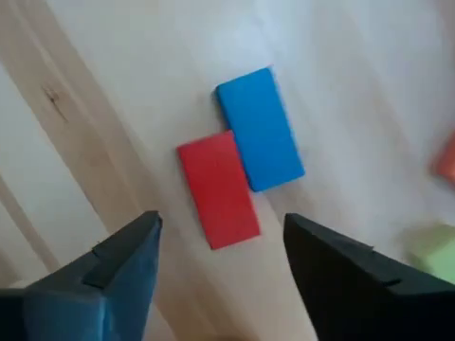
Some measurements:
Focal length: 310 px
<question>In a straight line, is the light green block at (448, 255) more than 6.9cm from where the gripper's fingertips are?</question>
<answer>yes</answer>
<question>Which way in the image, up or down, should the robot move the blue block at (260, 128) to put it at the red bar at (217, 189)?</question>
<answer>down</answer>
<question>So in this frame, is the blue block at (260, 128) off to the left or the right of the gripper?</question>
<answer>right</answer>
